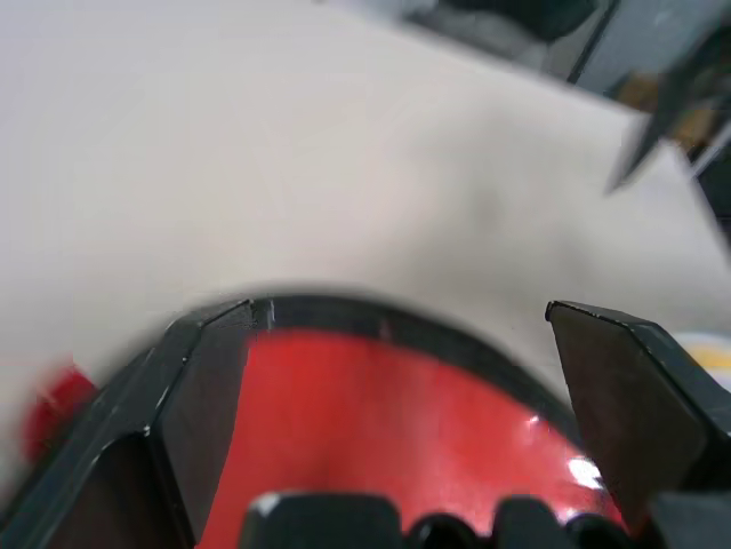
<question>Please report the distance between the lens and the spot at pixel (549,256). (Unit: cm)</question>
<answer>27.0 cm</answer>
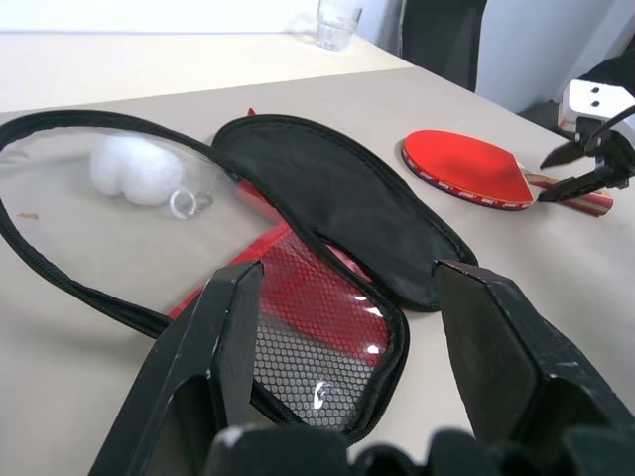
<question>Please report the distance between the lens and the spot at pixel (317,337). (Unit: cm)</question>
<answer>23.1 cm</answer>
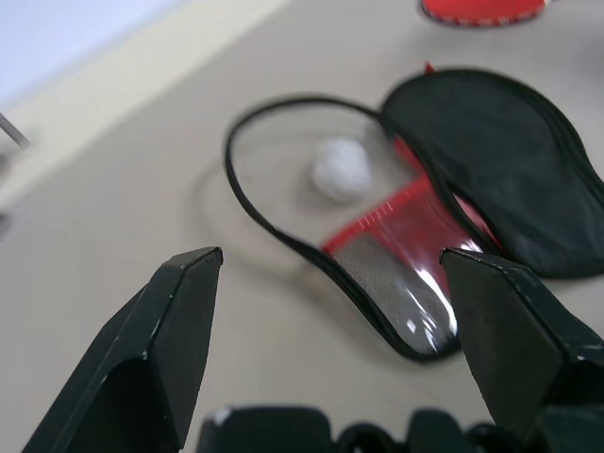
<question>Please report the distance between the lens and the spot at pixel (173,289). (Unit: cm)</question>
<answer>7.0 cm</answer>
